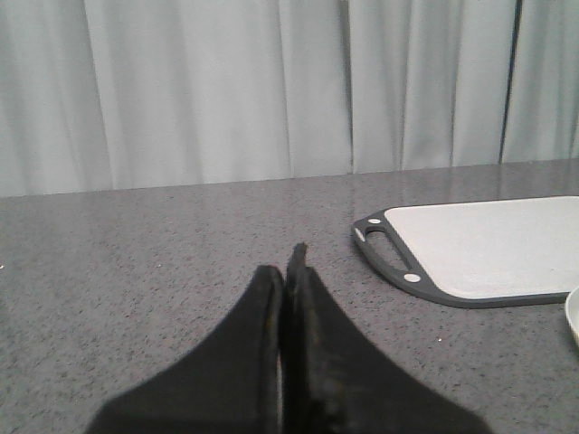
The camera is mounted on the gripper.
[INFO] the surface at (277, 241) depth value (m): 0.554
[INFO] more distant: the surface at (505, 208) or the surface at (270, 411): surface at (505, 208)
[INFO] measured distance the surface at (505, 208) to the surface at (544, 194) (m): 0.106
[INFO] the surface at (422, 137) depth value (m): 0.820
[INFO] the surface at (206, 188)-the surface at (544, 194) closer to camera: surface at (544, 194)
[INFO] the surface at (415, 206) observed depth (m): 0.629
